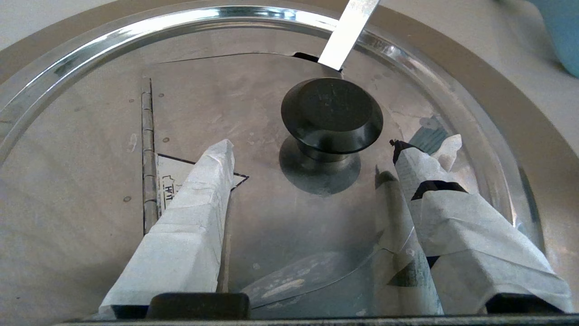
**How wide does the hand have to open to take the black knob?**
approximately 4.0 centimetres

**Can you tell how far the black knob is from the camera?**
approximately 11.9 centimetres

